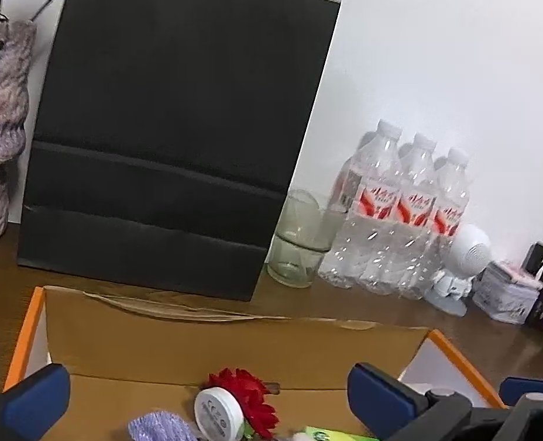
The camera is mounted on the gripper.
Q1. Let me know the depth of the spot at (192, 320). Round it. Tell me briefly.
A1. Somewhere near 0.29 meters.

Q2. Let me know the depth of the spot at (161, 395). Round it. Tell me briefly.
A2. Somewhere near 0.29 meters.

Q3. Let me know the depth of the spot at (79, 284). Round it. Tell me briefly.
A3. Somewhere near 0.40 meters.

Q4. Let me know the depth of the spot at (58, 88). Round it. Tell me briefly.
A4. Somewhere near 0.35 meters.

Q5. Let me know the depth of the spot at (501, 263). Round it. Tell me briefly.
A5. Somewhere near 0.71 meters.

